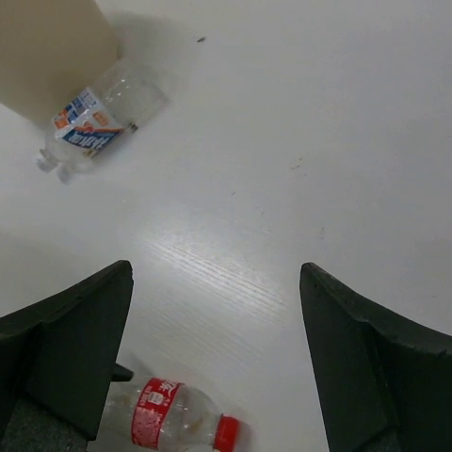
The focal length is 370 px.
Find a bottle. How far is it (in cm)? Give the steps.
Location: (121, 99)
Edge pixels: (40, 169), (145, 79)
Span in pixels = sqrt((145 - 40)^2 + (169 - 79)^2) = 138 px
True span: about 20.5 cm
Distance from the camera = focal length * true span / span in pixels = 370 * 20.5 / 138 = 55.0 cm
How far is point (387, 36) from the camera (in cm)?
45.3
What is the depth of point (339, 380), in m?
0.096
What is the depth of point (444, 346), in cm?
6.9
